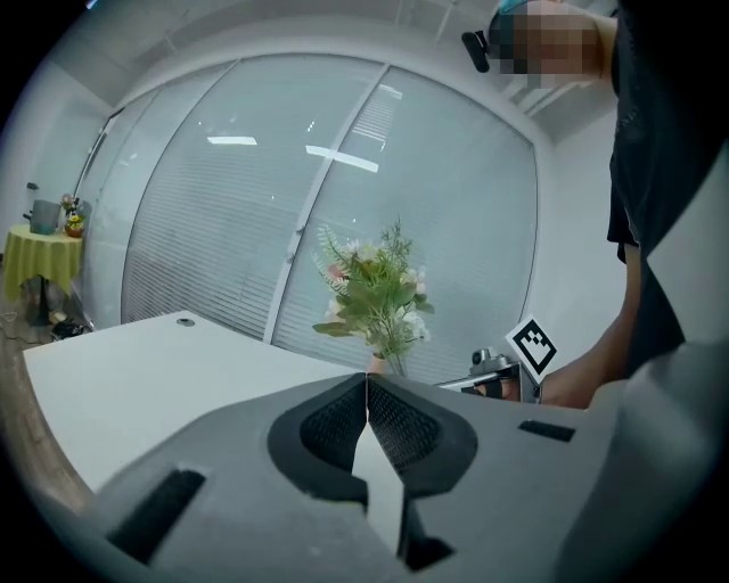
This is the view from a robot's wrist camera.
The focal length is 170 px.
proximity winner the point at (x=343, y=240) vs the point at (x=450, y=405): point at (x=450, y=405)
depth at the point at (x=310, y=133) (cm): 55.0
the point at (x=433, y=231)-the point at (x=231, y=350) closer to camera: point at (x=231, y=350)
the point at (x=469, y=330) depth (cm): 65.5
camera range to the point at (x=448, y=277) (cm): 63.3
